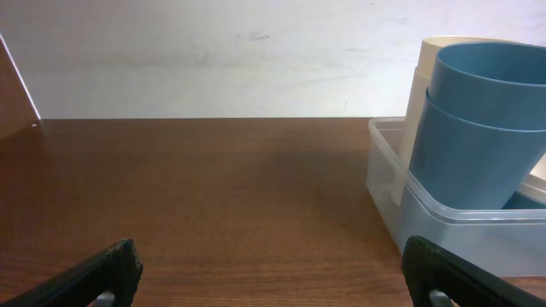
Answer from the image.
Would you say the blue cup located at 474,159 is left or right of the gripper? Reply in plain English. For alignment with the blue cup located at 474,159, the direction of travel is right.
What's the along-axis gap between the gripper tips and the blue cup located at 474,159 (mm)? Reply in plain English. For the fingertips to be even with the blue cup located at 474,159, the arm must advance 103 mm.
